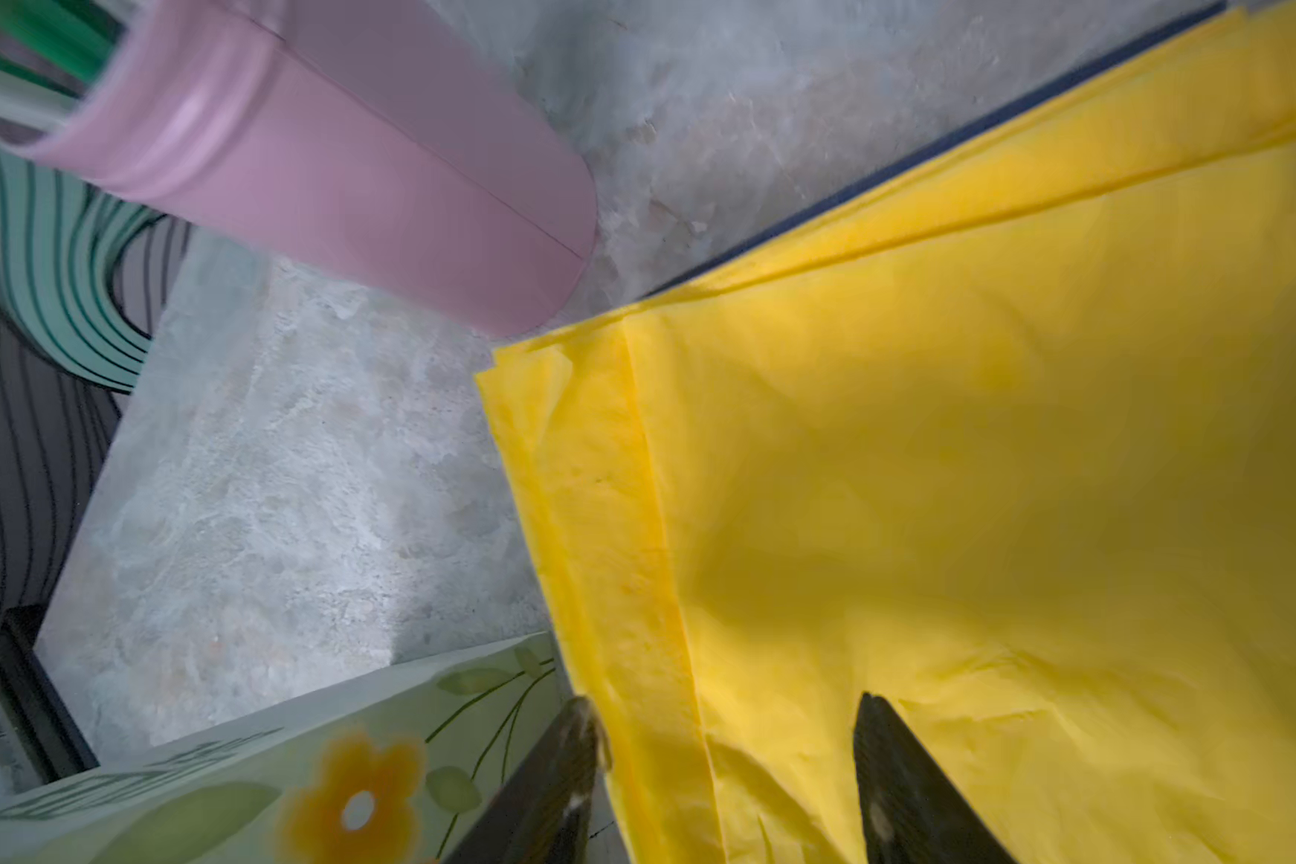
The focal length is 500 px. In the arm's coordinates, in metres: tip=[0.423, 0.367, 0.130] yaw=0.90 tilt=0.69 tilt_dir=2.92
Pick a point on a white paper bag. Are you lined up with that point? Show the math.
White paper bag: at (258, 772)
Going straight down, the gripper lands at: (758, 678)
Offset right in the image ≈ -0.125 m
Offset up in the image ≈ -0.024 m
Image right, in the arm's axes = (cos(yaw), sin(yaw)) = (cos(0.90), sin(0.90)) = (0.622, 0.783)
Image up, in the arm's axes = (-sin(yaw), cos(yaw)) = (-0.783, 0.622)
Move = offset right × image right + offset up × image up = -0.125 × (0.622, 0.783) + (-0.024) × (-0.783, 0.622) = (-0.059, -0.113) m
New position = tip + move = (0.423, 0.367) + (-0.059, -0.113) = (0.364, 0.254) m
Distance to move = √((-0.059)² + (-0.113)²) = 0.127 m
Lined up (within 0.02 m)? 0.127 ≥ 0.02, so no
